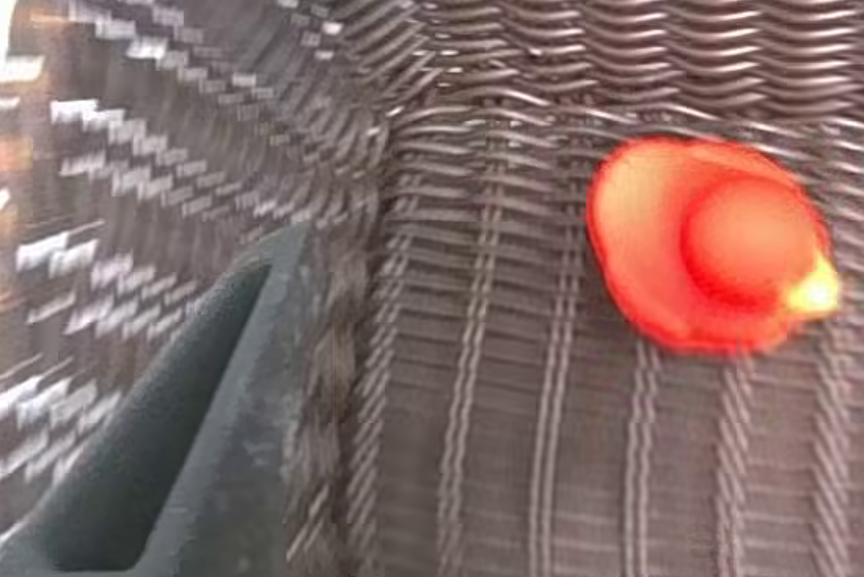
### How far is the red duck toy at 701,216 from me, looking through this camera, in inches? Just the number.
8.0

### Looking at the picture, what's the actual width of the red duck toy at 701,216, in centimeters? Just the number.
4.9

